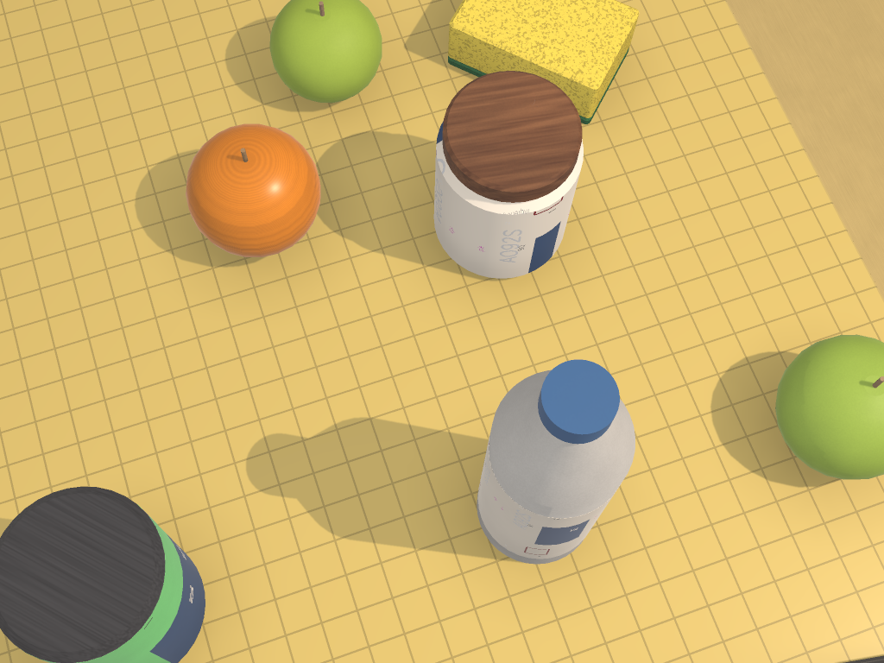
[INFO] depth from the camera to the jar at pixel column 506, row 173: 569 mm.
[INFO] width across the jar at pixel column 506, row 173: 72 mm.
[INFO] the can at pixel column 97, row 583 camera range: 488 mm.
